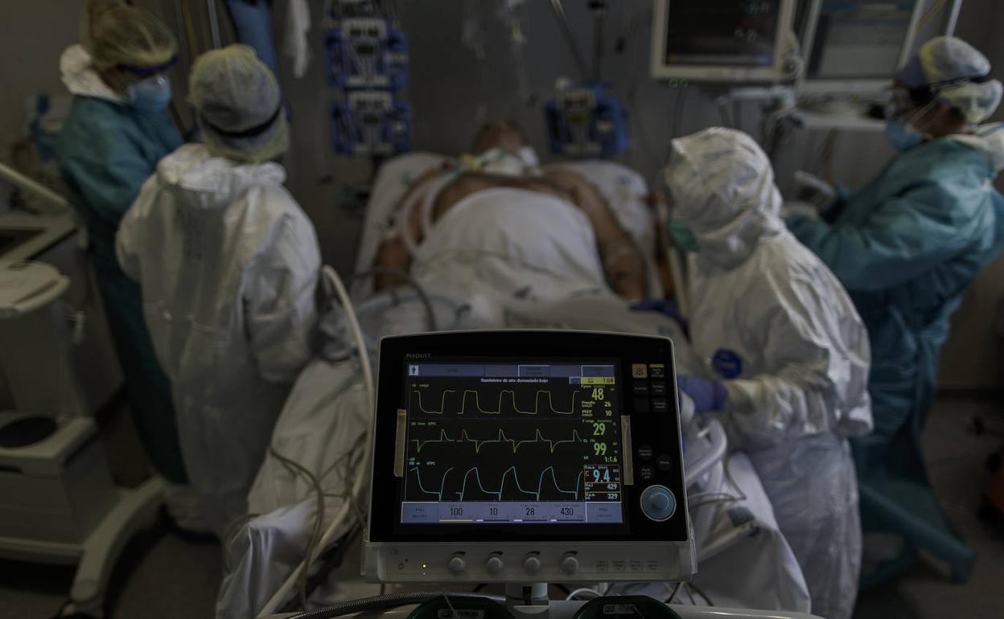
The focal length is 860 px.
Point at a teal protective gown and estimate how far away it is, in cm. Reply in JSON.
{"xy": [101, 202], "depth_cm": 254.1}
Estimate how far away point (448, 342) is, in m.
1.549
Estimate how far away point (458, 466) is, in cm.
150.9
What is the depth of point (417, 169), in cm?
368.8
